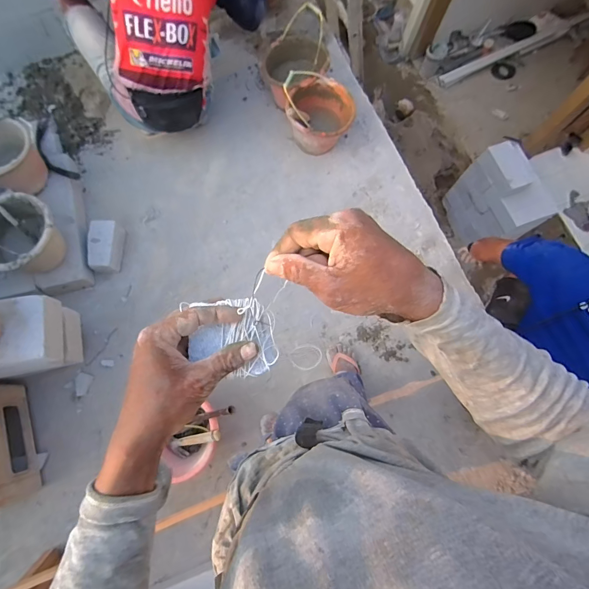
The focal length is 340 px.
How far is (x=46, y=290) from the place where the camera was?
1.370 m

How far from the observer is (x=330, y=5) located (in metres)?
2.124

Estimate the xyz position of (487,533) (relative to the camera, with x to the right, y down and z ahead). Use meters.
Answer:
(0.119, 0.150, 0.216)

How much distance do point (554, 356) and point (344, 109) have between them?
1281 mm

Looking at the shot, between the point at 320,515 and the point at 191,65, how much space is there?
155.7cm

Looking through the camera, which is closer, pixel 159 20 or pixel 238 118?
pixel 159 20

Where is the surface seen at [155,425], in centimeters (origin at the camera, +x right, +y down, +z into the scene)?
(-11.1, 10.4, 25.7)

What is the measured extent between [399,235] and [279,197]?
0.598 metres

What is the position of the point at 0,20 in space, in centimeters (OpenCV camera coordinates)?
(-141.1, -130.7, 161.0)

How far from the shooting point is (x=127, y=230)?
1507 mm

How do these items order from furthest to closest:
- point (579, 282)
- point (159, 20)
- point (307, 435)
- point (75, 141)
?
point (75, 141), point (159, 20), point (579, 282), point (307, 435)

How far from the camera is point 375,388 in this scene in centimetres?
144.8

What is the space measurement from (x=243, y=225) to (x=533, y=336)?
1.141 meters

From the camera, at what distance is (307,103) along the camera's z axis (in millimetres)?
1730

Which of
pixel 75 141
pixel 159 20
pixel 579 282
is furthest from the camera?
pixel 75 141

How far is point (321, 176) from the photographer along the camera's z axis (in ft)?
5.596

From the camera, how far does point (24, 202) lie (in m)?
1.246

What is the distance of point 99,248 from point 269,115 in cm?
103.0

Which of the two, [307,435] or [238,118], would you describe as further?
[238,118]

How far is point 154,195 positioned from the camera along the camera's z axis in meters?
1.586

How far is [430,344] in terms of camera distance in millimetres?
311

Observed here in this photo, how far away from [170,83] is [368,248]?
1.448 meters

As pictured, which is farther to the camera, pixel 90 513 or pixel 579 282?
pixel 579 282
